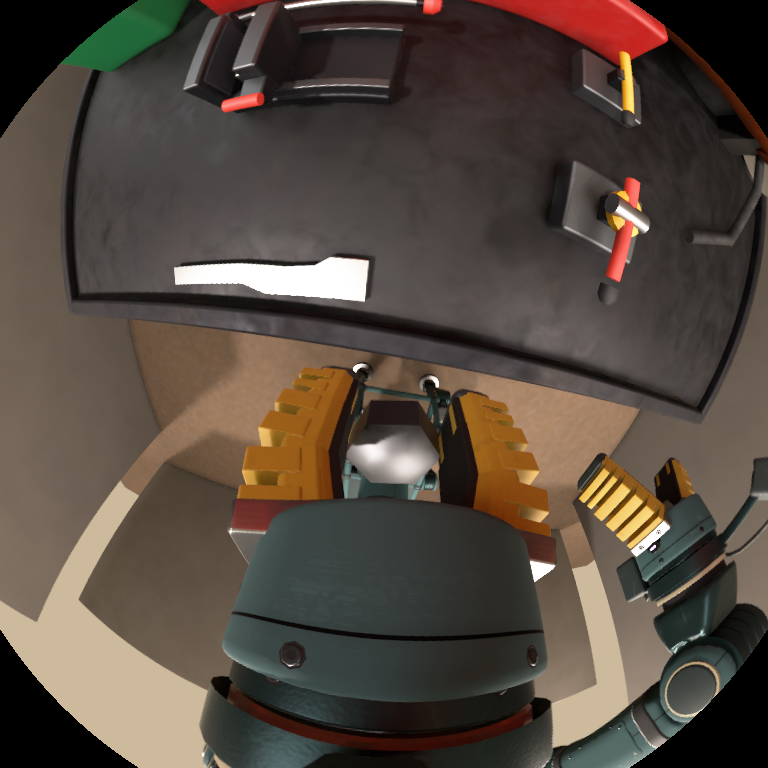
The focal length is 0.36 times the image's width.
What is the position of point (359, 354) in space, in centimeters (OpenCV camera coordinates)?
(-11.3, -13.6, 125.6)

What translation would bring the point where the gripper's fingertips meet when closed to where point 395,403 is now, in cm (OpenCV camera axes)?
(-0.2, -0.8, 0.8)

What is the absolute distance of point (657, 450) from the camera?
1.06 m

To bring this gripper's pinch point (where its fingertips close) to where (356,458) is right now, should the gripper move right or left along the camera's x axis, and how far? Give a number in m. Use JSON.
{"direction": "left", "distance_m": 0.019}

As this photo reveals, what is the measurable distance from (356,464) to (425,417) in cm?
3.9

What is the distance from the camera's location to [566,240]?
0.28 m

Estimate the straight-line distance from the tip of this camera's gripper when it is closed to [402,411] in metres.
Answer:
0.005

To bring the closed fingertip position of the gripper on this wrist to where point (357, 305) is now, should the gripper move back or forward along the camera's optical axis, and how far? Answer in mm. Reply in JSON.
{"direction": "forward", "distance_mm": 241}

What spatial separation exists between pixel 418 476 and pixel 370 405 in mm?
41

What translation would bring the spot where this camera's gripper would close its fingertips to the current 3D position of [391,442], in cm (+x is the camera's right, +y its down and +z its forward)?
(-0.4, 0.7, -0.6)

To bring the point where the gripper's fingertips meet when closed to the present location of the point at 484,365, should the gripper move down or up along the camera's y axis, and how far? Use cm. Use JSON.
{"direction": "up", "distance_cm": 4.2}

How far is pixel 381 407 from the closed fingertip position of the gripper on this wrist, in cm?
1.2

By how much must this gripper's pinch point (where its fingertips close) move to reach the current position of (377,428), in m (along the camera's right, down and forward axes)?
(-0.010, 0.002, -0.005)

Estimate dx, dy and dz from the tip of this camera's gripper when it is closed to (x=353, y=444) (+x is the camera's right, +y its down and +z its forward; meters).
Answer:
(-0.020, 0.010, 0.001)

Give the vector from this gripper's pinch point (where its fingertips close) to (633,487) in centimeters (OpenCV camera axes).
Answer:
(16.5, 5.5, 0.7)

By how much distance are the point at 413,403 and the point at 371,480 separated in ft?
0.14

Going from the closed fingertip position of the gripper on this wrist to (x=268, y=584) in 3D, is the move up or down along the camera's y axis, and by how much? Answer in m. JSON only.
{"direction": "down", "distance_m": 0.016}

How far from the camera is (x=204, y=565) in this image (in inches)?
51.78

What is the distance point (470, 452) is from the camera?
8.5 centimetres

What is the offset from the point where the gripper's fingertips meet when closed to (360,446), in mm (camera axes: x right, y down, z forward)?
(-17, 10, -1)
